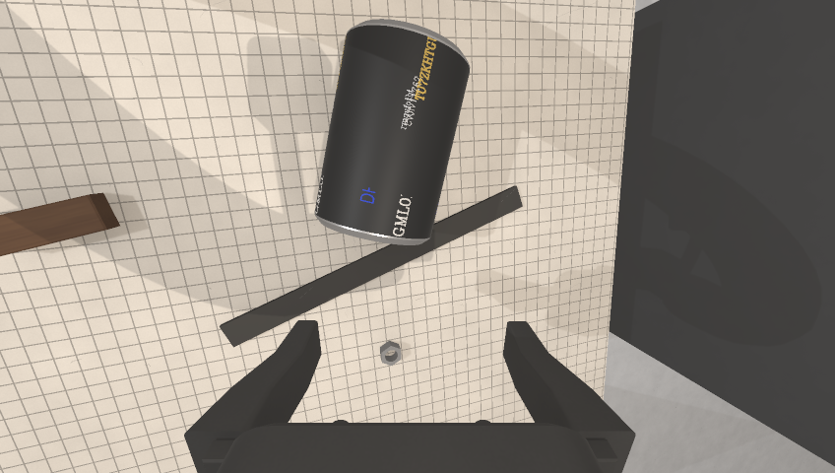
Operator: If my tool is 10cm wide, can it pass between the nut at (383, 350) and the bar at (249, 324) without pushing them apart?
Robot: No
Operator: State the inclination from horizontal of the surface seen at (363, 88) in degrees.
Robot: Around 40 degrees
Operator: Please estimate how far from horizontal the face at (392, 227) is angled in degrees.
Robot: Around 6 degrees
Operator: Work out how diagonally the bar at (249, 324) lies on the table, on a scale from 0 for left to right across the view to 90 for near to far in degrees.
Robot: Around 22 degrees
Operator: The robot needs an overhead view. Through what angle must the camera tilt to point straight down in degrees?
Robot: Around 20 degrees
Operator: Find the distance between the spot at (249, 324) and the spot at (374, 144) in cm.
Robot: Around 16cm
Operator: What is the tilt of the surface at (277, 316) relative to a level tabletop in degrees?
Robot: Around 0 degrees
